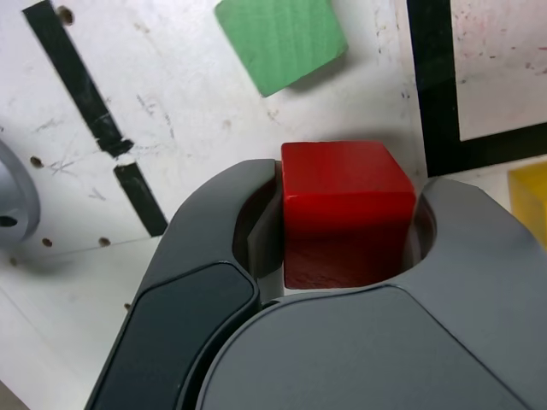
Question: The red cube at (346,209): less than 200 millimetres from camera?
Answer: Yes

Question: Check which of the green cube at (281,38) and pixel (410,49) is farther from the camera.
Answer: pixel (410,49)

Question: Find the distance between pixel (96,149) and the camera. Measure in millimetres. Roughly is fine. Just the number.
Answer: 218

Question: Given pixel (455,53) and pixel (34,222), return the one farther from the camera.
Answer: pixel (34,222)

Question: How far is pixel (244,149) from me, looking through this camera? Measure in millimetres. Roughly is fine. Just the number.
Answer: 201

Question: Distance from the green cube at (281,38) to the red cube at (346,209)? Measure in millimetres. Roughly is fine. Just the number.
Answer: 81

Question: how far away is pixel (80,289) from the camera in this shot
Measure in millimetres. Roughly is fine. Just the number.
Answer: 289

